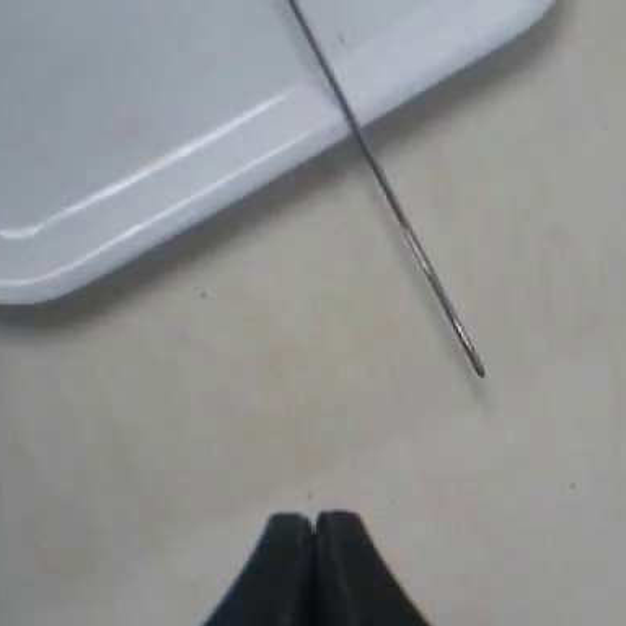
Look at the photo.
Would the part of the tray at 25,142 be in the half of this photo touching the neighbouring image if the neighbour went on the left? yes
Does moving the tray at 25,142 to the image centre require increasing its x-coordinate? yes
